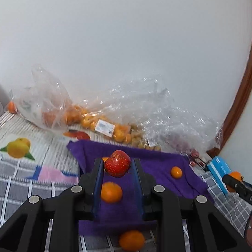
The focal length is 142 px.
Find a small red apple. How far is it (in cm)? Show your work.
Pixel: (118, 166)
Opposite edges: (111, 154), (124, 175)
Apparent span = sqrt((124 - 111)^2 + (175 - 154)^2) = 25 px
Real span ≈ 2.1 cm
Distance from the camera = focal length * real span / apparent span = 142 * 2.1 / 25 = 11.9 cm
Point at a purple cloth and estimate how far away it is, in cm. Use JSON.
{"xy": [156, 171], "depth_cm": 37.1}
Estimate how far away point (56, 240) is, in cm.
4.0
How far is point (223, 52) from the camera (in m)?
0.455
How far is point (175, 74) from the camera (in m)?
0.488
